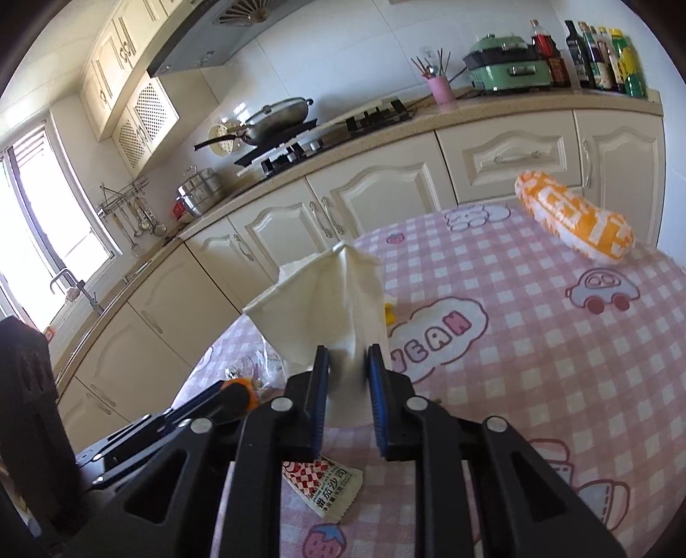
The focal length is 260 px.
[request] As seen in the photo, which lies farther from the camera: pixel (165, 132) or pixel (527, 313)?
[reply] pixel (165, 132)
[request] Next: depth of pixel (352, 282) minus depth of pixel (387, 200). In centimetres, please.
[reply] -60.1
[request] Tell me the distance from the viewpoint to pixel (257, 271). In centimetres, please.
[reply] 110.6
